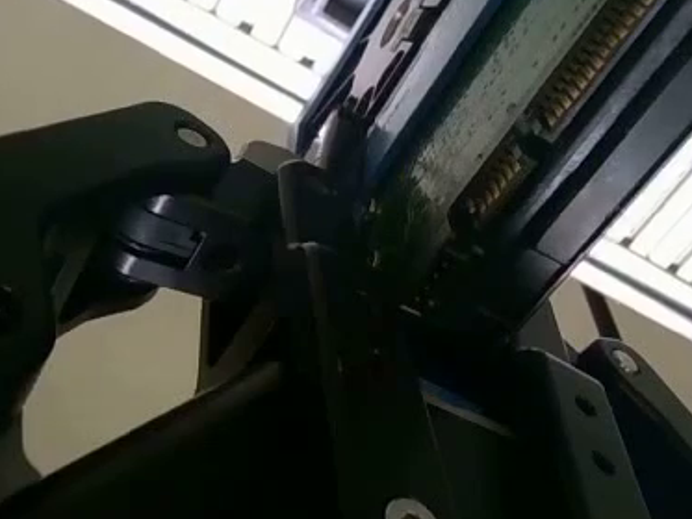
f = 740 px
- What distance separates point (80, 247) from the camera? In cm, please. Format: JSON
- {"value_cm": 9.5}
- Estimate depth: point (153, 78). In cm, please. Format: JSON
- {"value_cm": 130.2}
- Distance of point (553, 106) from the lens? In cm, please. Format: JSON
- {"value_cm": 10.1}
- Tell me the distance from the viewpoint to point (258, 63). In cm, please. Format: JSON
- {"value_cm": 43.0}
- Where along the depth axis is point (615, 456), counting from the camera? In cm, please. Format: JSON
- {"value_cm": 9.1}
